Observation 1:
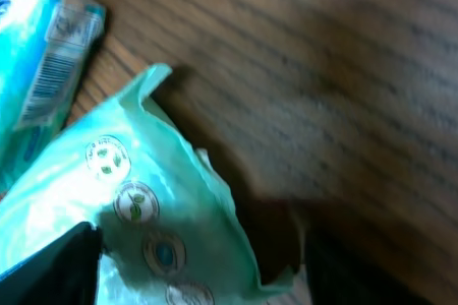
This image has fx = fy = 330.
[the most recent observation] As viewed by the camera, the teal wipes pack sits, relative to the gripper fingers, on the left.
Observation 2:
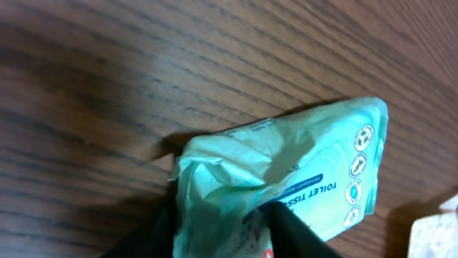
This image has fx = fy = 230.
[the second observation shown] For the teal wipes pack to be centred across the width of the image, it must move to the left.
